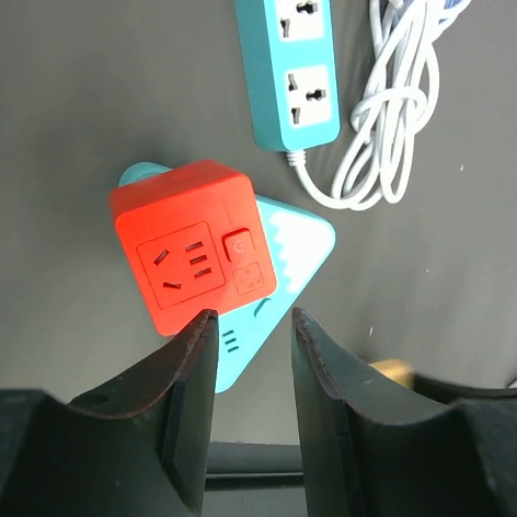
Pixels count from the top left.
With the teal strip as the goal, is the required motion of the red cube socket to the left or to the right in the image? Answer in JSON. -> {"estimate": "right"}
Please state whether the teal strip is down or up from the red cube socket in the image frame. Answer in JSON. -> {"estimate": "up"}
